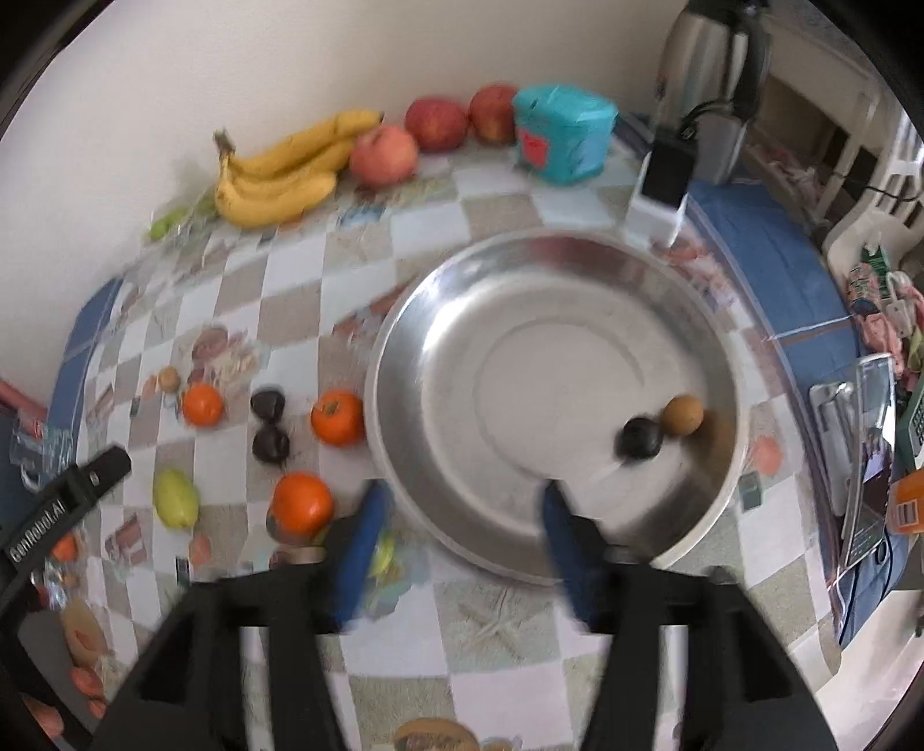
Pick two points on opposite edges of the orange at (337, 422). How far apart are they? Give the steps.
True size ≈ 3.7 cm
Edges: (337, 388), (337, 447)
Size in pixels = 447 - 388 = 59 px
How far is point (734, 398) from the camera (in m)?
0.172
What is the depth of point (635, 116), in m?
0.358
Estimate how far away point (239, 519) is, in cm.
21.6
